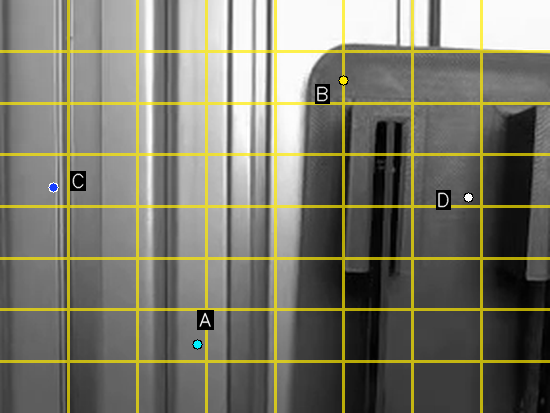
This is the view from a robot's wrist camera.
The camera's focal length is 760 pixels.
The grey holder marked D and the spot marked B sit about 0.039 m from each other.
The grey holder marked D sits 0.171 m from the camera.
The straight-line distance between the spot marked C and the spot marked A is 0.051 m.
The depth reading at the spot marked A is 0.181 m.
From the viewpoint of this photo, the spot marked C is 0.183 m away.
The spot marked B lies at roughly 0.174 m from the camera.
